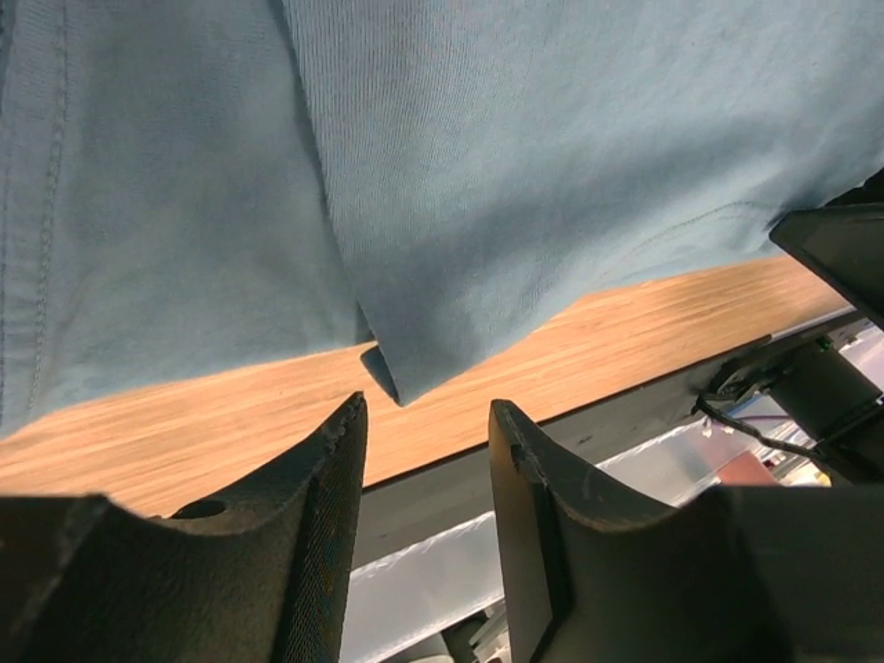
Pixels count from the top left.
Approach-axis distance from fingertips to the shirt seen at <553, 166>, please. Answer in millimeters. 28 mm
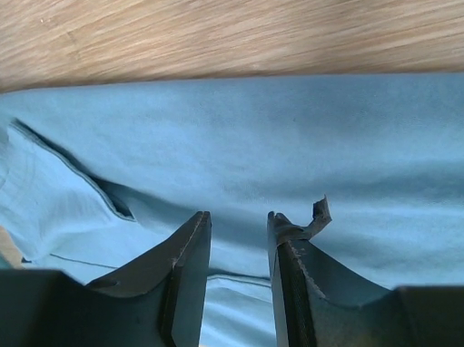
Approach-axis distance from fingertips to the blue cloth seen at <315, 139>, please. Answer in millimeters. 48 mm
